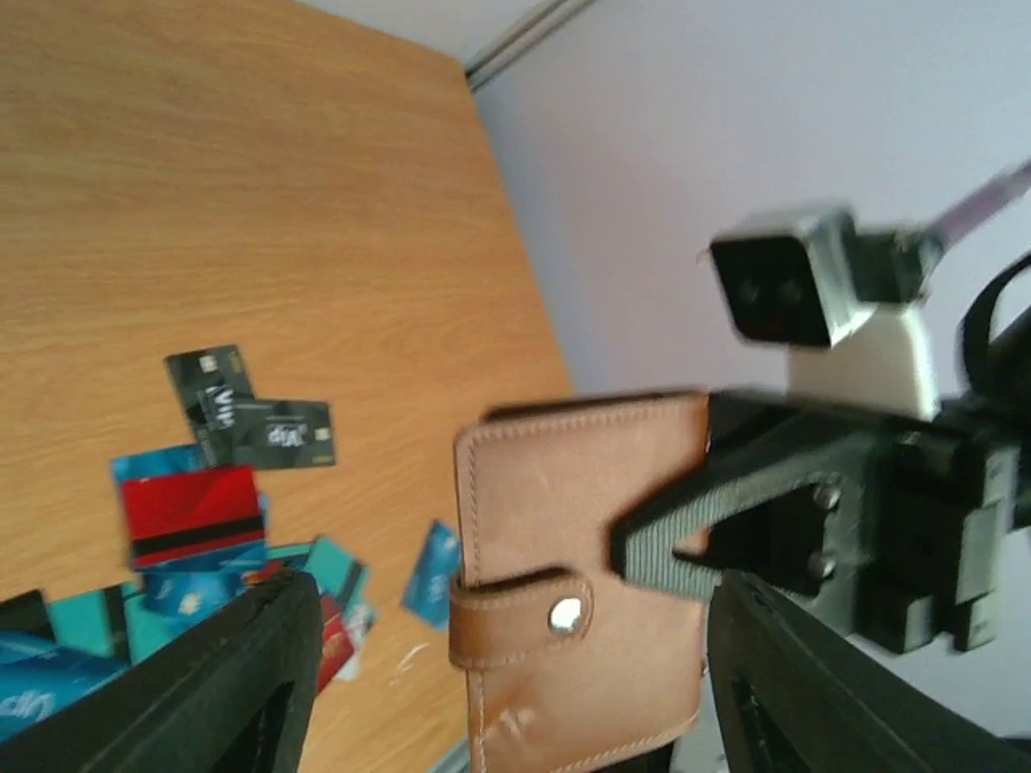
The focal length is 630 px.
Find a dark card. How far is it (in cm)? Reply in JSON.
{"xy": [26, 607], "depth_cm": 33.5}
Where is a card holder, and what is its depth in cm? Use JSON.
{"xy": [582, 661], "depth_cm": 17.1}
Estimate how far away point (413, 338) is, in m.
0.613
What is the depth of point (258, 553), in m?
0.432
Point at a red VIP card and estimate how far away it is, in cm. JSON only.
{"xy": [190, 514], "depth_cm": 40.8}
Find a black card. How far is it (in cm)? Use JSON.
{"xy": [210, 377], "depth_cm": 44.7}
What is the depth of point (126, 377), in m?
0.406
